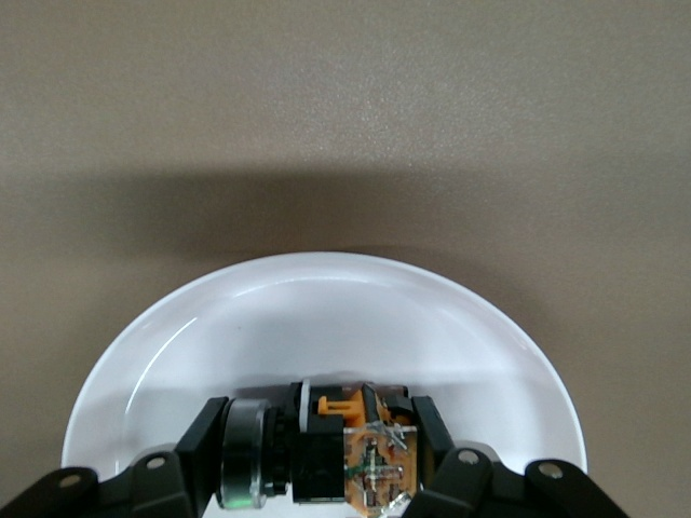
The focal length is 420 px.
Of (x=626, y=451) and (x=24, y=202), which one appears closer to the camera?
(x=24, y=202)

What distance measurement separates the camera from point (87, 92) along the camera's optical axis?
0.135m

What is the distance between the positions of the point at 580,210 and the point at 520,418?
0.080m

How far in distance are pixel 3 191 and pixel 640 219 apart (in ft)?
0.726

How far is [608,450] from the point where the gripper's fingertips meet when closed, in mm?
117

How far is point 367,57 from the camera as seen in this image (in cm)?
13.4

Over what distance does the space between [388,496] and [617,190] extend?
12.9cm

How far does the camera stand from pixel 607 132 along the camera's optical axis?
140 millimetres

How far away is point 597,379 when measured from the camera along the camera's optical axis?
160mm

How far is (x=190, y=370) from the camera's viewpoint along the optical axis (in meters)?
0.151

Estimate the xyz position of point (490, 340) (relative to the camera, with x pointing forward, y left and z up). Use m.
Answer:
(0.148, -0.051, -0.028)

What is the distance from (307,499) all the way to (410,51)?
0.146 metres

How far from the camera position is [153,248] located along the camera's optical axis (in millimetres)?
147

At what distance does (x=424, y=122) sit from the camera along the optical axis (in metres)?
0.139

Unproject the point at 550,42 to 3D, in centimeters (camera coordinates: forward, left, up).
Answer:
(13.3, -6.5, 7.0)

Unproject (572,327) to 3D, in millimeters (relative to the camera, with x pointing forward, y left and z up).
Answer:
(155, -84, -25)

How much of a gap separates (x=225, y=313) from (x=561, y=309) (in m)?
0.122

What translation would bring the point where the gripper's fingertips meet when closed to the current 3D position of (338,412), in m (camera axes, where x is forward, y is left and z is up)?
(-0.025, -0.008, 0.009)

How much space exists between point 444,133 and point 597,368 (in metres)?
0.107

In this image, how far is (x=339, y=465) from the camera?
0.129 metres

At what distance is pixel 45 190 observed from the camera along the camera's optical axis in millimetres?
142

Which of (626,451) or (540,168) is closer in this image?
(540,168)

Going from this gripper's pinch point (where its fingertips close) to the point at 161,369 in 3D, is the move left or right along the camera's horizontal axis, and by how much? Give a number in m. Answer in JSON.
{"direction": "left", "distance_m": 0.056}
